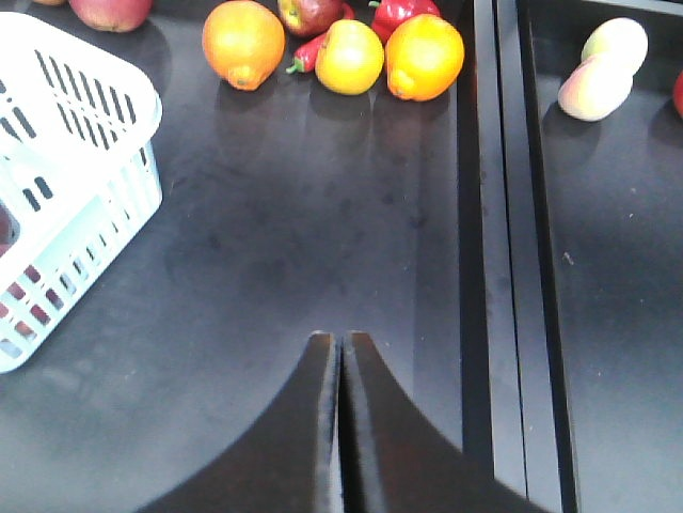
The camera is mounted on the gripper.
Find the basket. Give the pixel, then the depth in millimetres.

(137, 182), 475 mm

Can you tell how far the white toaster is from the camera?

white toaster not visible

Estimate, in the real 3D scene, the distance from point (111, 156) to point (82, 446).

233 mm

